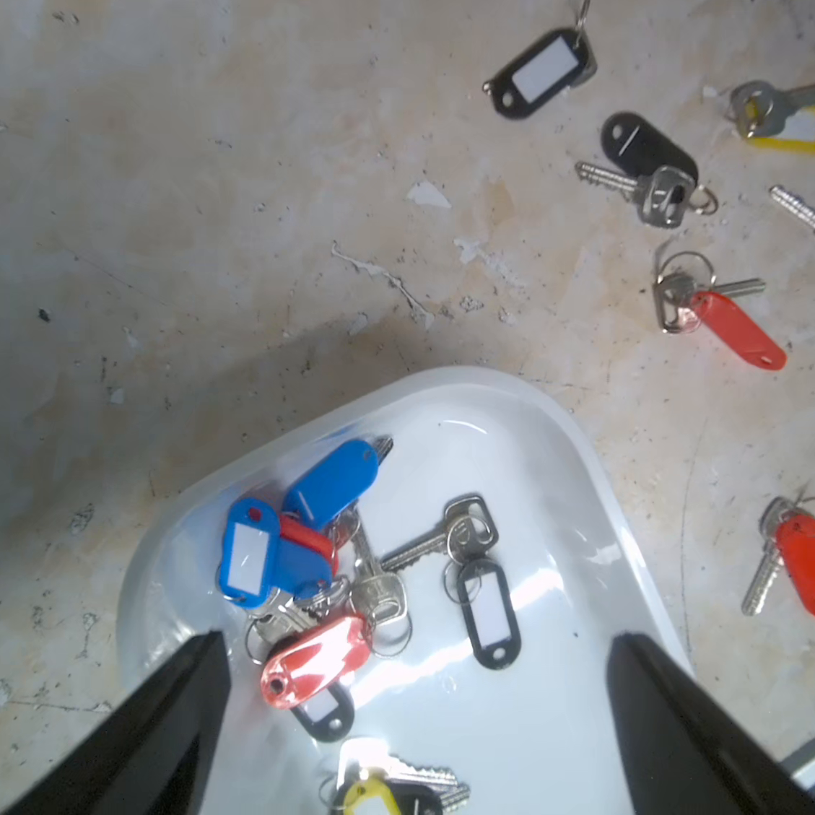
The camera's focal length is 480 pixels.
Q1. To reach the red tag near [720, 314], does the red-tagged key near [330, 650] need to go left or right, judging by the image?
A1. right

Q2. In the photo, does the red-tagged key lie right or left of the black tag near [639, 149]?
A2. left

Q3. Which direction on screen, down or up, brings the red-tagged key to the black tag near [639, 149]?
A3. up

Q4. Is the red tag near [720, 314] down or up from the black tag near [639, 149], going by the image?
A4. down

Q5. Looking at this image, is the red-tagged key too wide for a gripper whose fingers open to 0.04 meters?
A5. No

